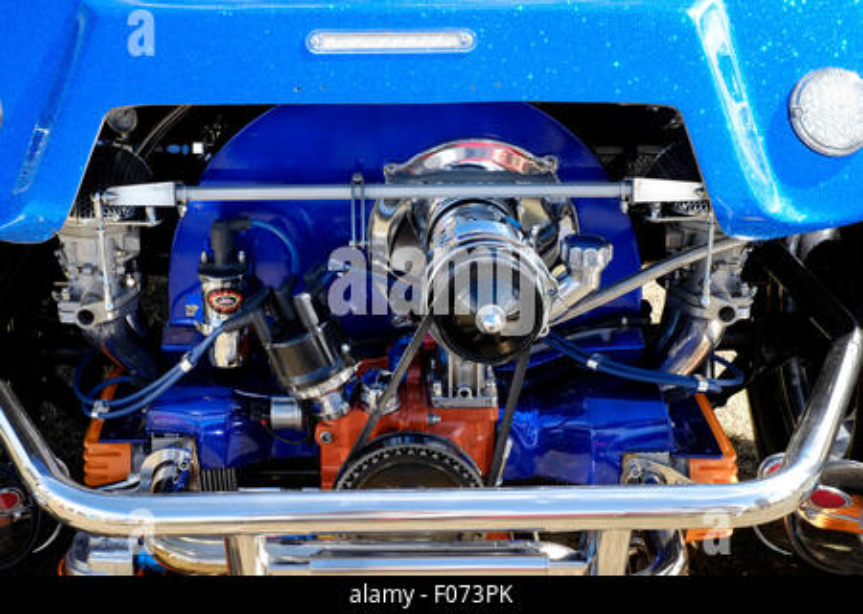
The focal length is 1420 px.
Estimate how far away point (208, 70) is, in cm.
152.1
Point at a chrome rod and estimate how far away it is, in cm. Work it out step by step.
Pixel: (397, 190)
Opposite edges: (179, 194), (628, 190)
Span in pixels = √((628 - 179)² + (194 - 190)²) = 449 px
True span ≈ 51.7 cm
Depth = focal length × true span / span in pixels = 1420 × 51.7 / 449 = 163.5 cm
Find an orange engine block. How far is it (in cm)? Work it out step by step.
Pixel: (409, 421)
Opposite edges: (315, 438), (497, 415)
Span in pixels = √((497 - 315)² + (438 - 415)²) = 183 px
True span ≈ 24.1 cm
Depth = focal length × true span / span in pixels = 1420 × 24.1 / 183 = 187.0 cm
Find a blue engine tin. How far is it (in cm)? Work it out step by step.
Pixel: (369, 154)
Opposite edges: (188, 208), (599, 165)
Span in pixels = √((599 - 188)² + (208 - 165)²) = 413 px
True span ≈ 52.4 cm
Depth = focal length × true span / span in pixels = 1420 × 52.4 / 413 = 180.2 cm
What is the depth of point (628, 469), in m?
1.858
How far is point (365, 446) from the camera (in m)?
1.777
